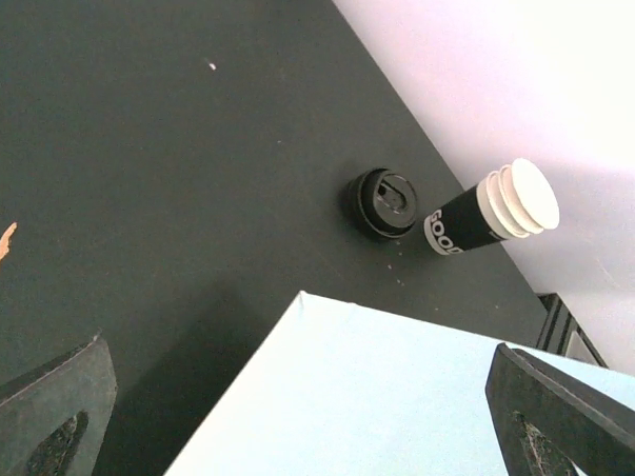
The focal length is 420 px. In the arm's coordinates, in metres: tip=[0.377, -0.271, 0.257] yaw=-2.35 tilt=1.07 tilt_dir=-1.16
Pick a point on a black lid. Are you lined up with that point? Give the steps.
Black lid: at (383, 197)
Spot straight below the gripper: (98, 423)
Error right in the image: about 0.246 m
Error up in the image: about 0.246 m
Image right, in the arm's axes = (cos(yaw), sin(yaw)) = (cos(-2.35), sin(-2.35)) = (-0.703, -0.711)
Image up, in the arm's axes = (-sin(yaw), cos(yaw)) = (0.711, -0.703)
Move = error right * image right + error up * image up = 0.246 * (-0.703, -0.711) + 0.246 * (0.711, -0.703) = (0.002, -0.348) m
Goal = tip + move = (0.377, -0.271) + (0.002, -0.348) = (0.379, -0.619) m
Distance to move = sqrt(0.002^2 + (-0.348)^2) = 0.348 m
Lined up (within 0.02 m)? 0.348 >= 0.02, so no
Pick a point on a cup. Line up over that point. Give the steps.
Cup: at (512, 204)
Spot straight below the gripper: (98, 423)
Error right in the image: about 0.359 m
Error up in the image: about 0.231 m
Image right, in the arm's axes = (cos(yaw), sin(yaw)) = (cos(-2.35), sin(-2.35)) = (-0.703, -0.711)
Image up, in the arm's axes = (-sin(yaw), cos(yaw)) = (0.711, -0.703)
Move = error right * image right + error up * image up = 0.359 * (-0.703, -0.711) + 0.231 * (0.711, -0.703) = (-0.088, -0.418) m
Goal = tip + move = (0.377, -0.271) + (-0.088, -0.418) = (0.289, -0.689) m
Distance to move = sqrt((-0.088)^2 + (-0.418)^2) = 0.427 m
Lined up to begin with (within 0.02 m)? 0.427 >= 0.02, so no
